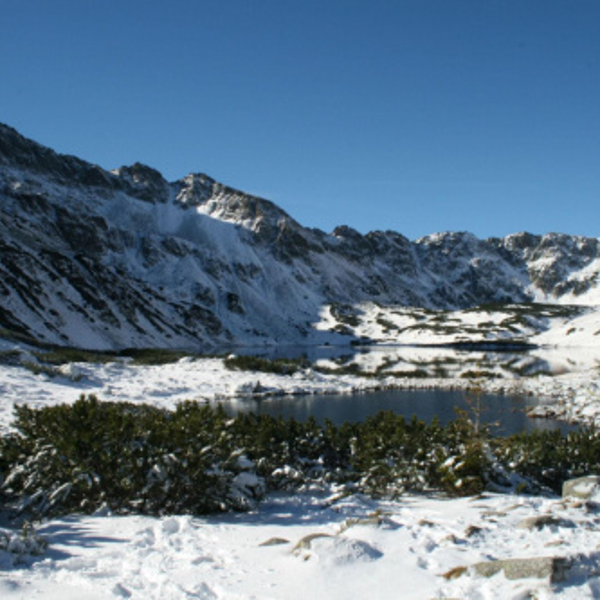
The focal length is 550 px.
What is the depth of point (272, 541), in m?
6.605
